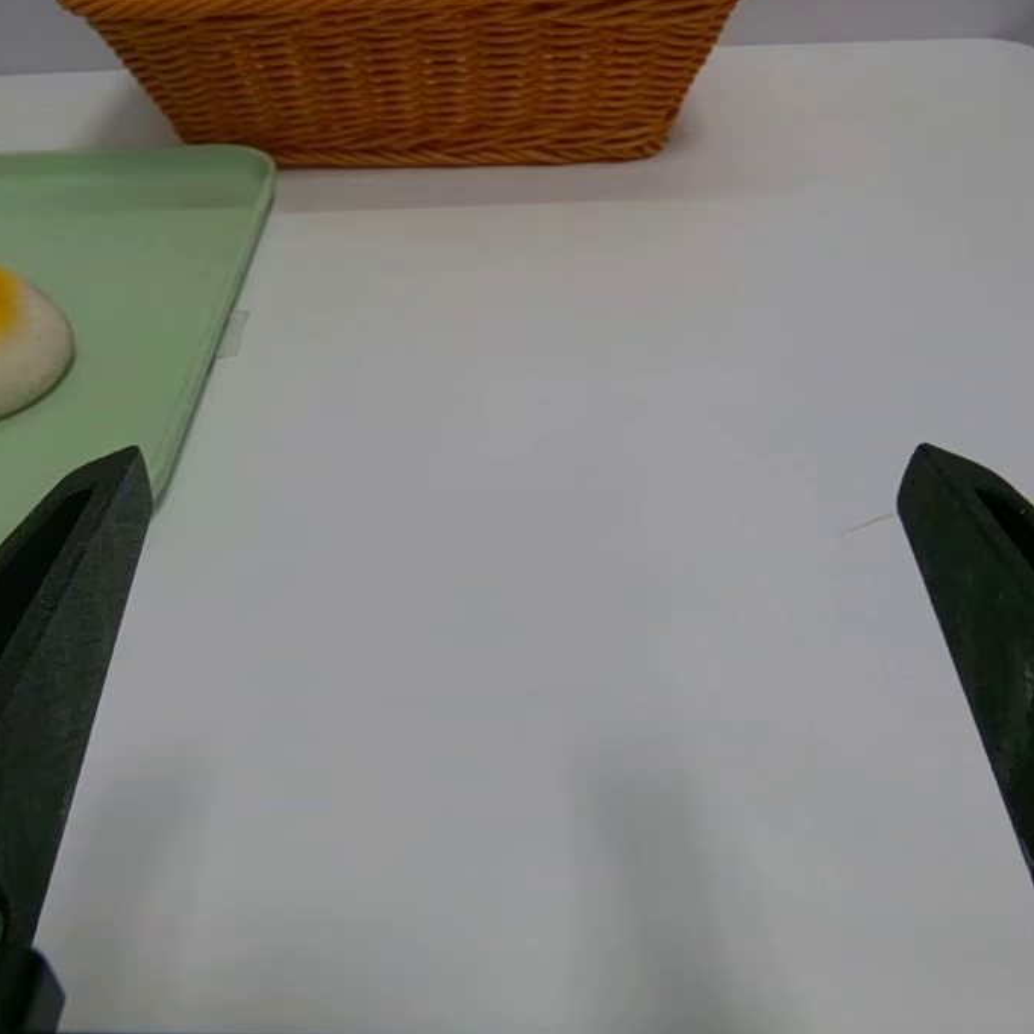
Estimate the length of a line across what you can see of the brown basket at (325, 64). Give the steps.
Actual size ~ 23.9 cm
Edges: (128, 66), (699, 66)
Size in pixels = 699 - 128 = 571 px
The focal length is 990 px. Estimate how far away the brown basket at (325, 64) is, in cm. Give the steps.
Distance = focal length * actual size / size in pixels = 990 * 23.9 / 571 = 41.4 cm
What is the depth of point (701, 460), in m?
0.283
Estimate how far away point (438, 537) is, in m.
0.264
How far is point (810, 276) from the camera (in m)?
0.358
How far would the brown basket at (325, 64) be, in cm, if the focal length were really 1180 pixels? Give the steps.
Distance = focal length * actual size / size in pixels = 1180 * 23.9 / 571 = 49.4 cm
